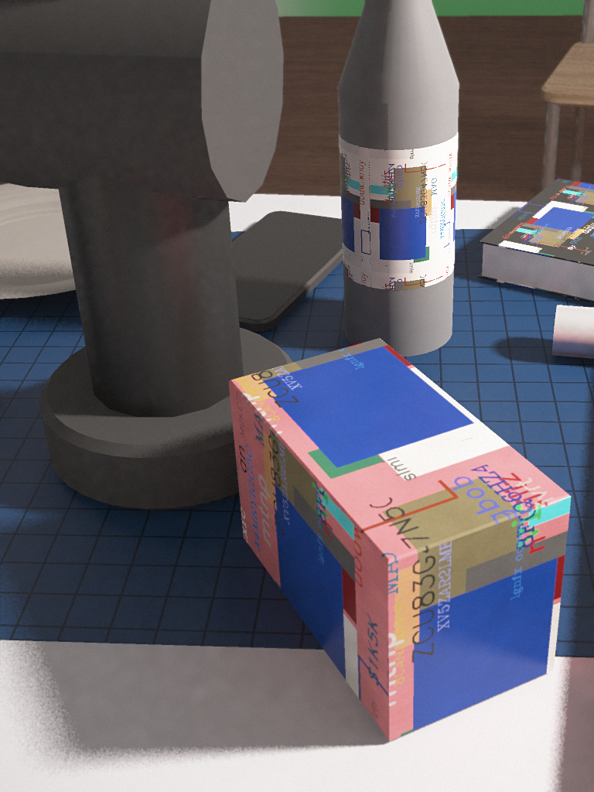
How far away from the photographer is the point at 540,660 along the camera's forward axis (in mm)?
380

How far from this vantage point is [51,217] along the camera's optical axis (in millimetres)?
773

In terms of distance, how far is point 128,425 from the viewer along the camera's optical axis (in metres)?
0.475

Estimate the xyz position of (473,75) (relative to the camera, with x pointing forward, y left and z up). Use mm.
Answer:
(3968, -646, 1171)

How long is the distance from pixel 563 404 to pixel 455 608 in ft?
0.712

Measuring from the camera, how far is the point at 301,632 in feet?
1.347

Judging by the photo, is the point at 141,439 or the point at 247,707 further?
the point at 141,439

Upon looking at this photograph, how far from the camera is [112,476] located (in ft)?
1.541

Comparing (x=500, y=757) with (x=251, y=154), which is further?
(x=251, y=154)

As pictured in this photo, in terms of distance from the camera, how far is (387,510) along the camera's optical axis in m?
0.344

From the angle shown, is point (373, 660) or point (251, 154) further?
point (251, 154)

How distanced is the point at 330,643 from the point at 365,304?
232 mm

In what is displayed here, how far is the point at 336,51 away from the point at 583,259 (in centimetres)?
396.1

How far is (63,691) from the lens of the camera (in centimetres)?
39.2

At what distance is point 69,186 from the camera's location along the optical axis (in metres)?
0.436

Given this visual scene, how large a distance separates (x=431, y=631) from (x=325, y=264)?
36.3cm

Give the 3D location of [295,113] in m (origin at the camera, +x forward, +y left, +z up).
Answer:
(3.683, 0.004, 0.959)
